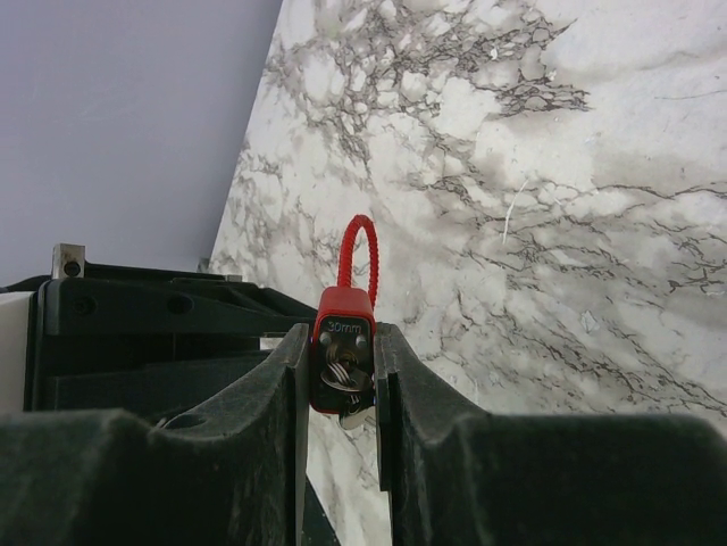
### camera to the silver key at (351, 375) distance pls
134mm

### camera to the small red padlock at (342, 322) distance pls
135mm

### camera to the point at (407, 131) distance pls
370mm

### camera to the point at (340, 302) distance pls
143mm

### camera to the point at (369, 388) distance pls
134mm

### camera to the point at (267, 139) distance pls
618mm

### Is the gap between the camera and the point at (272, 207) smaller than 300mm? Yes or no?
No

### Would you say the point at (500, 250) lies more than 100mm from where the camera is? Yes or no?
Yes

